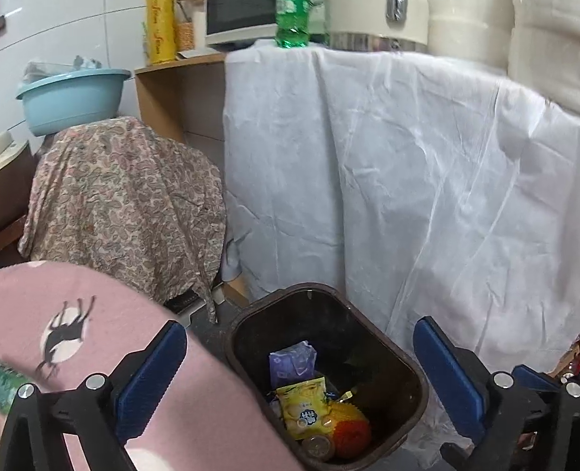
### Between the yellow packet near (303, 407) and the white-draped counter near (441, 187), which is further from where the shot was taken? Answer in a sentence.
Ranking the white-draped counter near (441, 187) and the yellow packet near (303, 407) by depth, the farther comes out as the yellow packet.

### Is the spot at pixel (492, 287) nearer than 16 in to the camera or not? Write 1 for yes and 0 for no.
1

### Estimate depth: the purple wrapper near (292, 358). [inches] Answer in a sentence.
The camera sees the purple wrapper near (292, 358) at a depth of 21.2 in.

### Determine whether the dark brown trash bin near (412, 387) is located at a distance greater than 7 in from the camera. Write 1 for yes and 0 for no.
1

### What's the depth to the microwave near (243, 0) (inches)? Answer in a sentence.
The microwave near (243, 0) appears at a camera distance of 20.5 in.

### In terms of distance to the camera, which is greater: the green bottle near (292, 11) or the pink-clothed table near (109, 314)? Answer in a sentence.
Between the green bottle near (292, 11) and the pink-clothed table near (109, 314), the object deeper in the scene is the green bottle.

